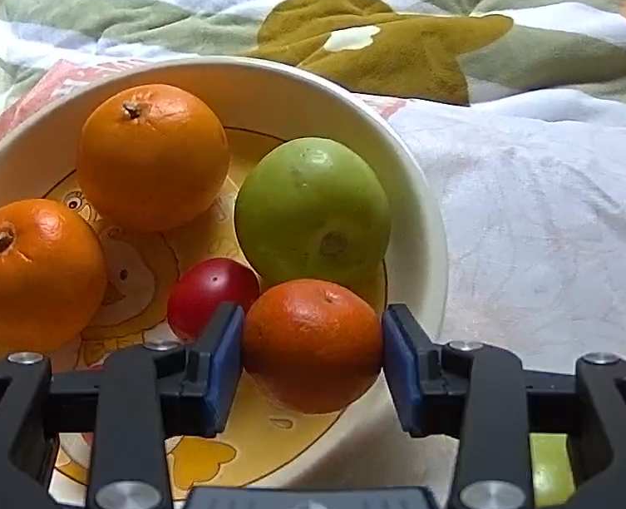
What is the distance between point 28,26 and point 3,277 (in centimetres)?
61.2

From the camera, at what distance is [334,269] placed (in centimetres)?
20.4

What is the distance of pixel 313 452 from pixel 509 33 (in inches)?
19.00

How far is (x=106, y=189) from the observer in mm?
222

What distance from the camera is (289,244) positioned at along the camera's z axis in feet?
0.655

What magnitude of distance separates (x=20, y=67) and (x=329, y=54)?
365mm

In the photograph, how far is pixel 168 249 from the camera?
24.4 centimetres

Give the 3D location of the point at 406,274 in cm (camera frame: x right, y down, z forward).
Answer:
(3.2, 0.7, 21.1)

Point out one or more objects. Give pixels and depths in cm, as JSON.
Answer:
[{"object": "bowl", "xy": [417, 193], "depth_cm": 21.3}, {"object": "small tangerine", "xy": [313, 343], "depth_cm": 12.7}]

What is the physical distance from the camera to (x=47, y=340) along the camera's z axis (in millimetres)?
208

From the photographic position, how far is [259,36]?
61.3 centimetres

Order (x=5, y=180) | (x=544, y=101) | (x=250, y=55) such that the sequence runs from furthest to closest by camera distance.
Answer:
(x=250, y=55) > (x=544, y=101) > (x=5, y=180)

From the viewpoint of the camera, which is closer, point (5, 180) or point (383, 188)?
point (383, 188)

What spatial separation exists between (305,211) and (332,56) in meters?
0.387

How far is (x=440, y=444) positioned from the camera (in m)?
0.202

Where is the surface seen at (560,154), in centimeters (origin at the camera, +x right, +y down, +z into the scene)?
(11.1, -4.3, 25.9)

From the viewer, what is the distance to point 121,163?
0.711 ft

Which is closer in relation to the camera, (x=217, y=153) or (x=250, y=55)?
(x=217, y=153)
